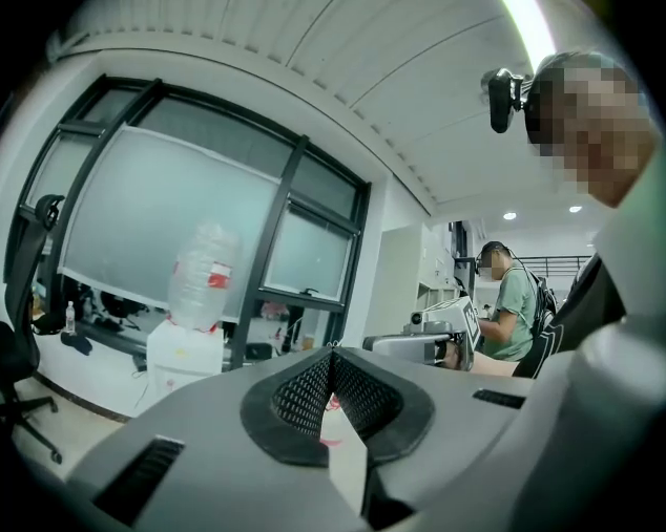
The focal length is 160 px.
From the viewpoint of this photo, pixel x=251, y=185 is 1.13m away.
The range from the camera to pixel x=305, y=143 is 1.31m.
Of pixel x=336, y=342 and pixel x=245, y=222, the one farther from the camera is pixel x=336, y=342.
